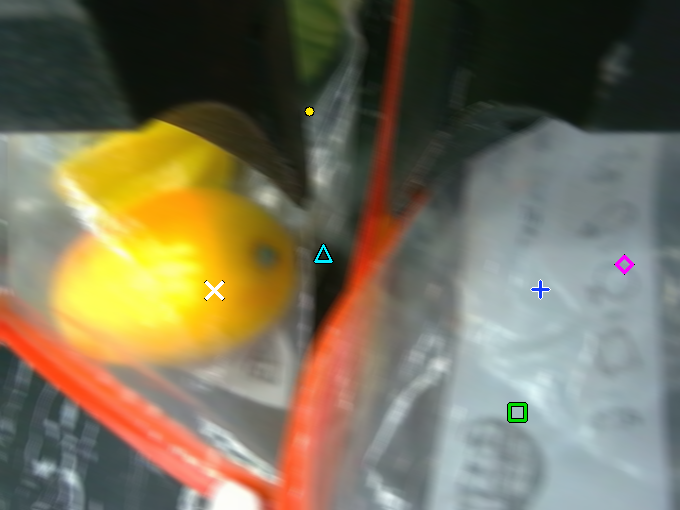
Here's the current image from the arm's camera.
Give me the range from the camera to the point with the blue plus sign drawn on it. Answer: 11.8 cm
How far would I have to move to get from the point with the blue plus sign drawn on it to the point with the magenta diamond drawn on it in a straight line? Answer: 2.2 cm
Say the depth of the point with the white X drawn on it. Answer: 13.6 cm
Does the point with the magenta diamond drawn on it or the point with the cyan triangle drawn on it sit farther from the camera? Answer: the point with the cyan triangle drawn on it
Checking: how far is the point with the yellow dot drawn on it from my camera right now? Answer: 17.7 cm
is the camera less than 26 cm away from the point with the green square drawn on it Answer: yes
